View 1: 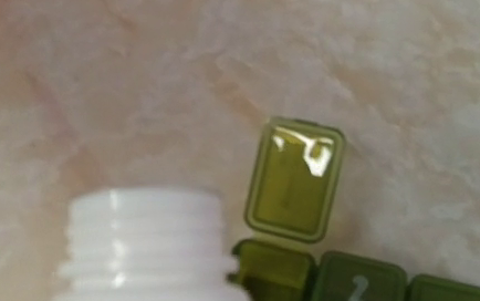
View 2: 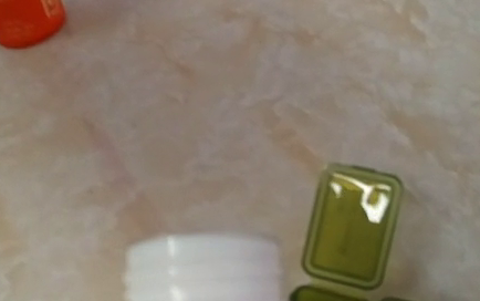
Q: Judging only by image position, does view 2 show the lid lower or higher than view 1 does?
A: lower
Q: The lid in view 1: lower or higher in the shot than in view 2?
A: higher
